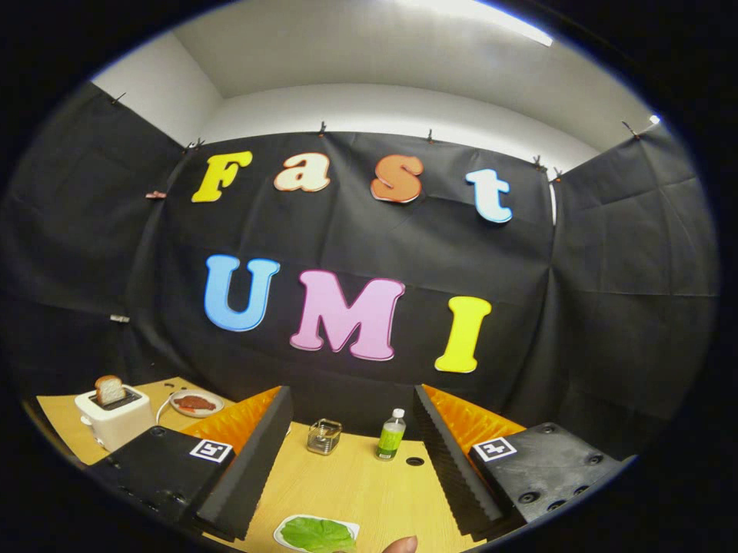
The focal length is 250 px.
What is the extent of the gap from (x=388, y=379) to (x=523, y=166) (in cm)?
115.7

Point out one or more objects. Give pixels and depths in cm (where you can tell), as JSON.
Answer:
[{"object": "person", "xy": [402, 545]}, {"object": "toaster", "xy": [113, 417]}, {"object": "round white plate", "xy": [196, 403], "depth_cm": 61.4}, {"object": "small clear glass jar", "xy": [324, 436]}, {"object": "leafy greens", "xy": [318, 534]}, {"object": "small white tray", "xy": [277, 533]}]

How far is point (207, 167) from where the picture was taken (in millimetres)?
969

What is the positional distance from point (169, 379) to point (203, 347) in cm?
30.2

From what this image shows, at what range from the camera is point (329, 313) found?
79.5cm

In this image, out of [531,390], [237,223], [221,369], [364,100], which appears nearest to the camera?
[531,390]

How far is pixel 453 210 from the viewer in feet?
2.778

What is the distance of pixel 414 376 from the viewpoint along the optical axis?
0.746 m

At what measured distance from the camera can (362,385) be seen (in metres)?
0.746

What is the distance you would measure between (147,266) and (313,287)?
874 millimetres

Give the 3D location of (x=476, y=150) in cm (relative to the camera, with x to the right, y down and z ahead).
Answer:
(47.1, -63.2, 89.9)

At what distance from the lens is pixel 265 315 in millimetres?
807

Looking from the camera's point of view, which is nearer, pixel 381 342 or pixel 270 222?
pixel 381 342

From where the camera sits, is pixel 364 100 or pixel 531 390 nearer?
pixel 531 390

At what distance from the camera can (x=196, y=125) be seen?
1.076 m

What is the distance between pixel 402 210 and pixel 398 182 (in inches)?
5.71

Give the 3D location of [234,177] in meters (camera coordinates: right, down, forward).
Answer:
(-0.601, -0.521, 0.940)

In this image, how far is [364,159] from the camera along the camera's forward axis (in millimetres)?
910
